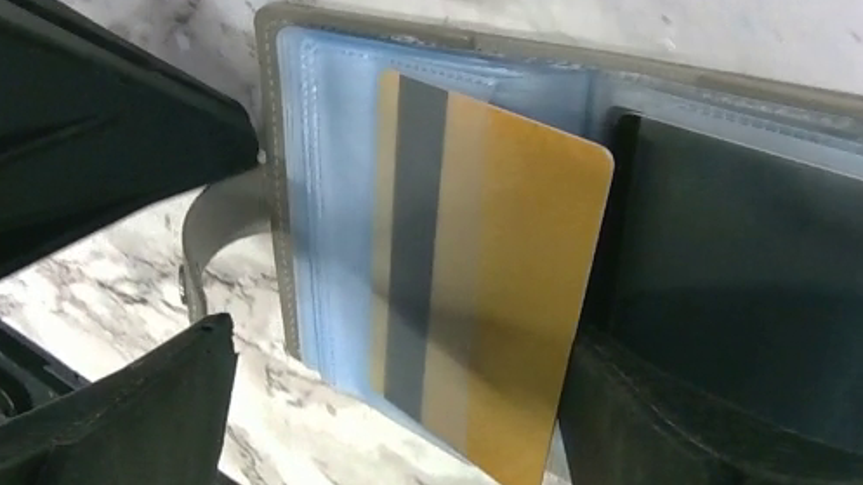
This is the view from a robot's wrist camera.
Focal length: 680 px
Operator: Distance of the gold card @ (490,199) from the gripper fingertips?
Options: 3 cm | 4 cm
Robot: 4 cm
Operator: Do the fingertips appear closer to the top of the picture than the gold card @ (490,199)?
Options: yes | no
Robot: no
